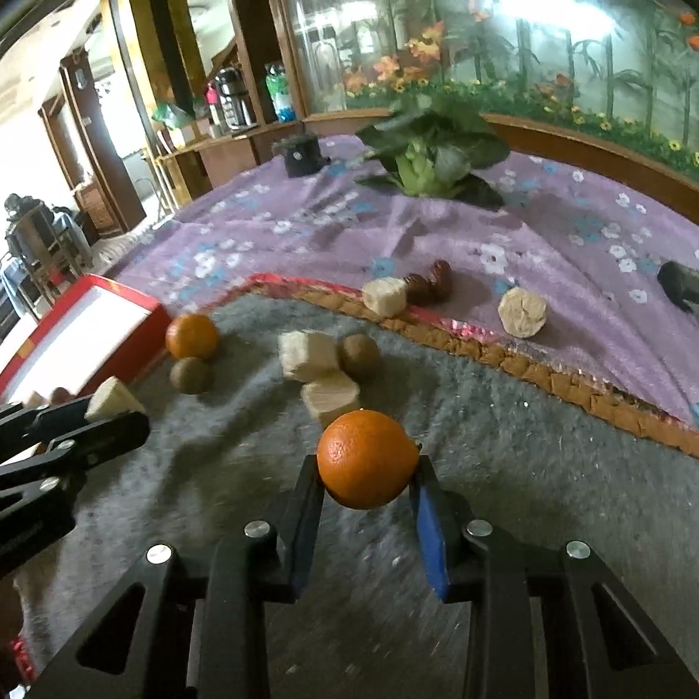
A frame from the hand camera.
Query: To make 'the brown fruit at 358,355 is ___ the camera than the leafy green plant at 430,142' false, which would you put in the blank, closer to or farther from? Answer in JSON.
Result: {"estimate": "farther from"}
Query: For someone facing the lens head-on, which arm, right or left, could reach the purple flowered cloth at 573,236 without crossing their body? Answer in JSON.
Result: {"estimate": "left"}
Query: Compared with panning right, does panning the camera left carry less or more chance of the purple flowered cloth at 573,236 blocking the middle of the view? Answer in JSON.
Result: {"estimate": "less"}
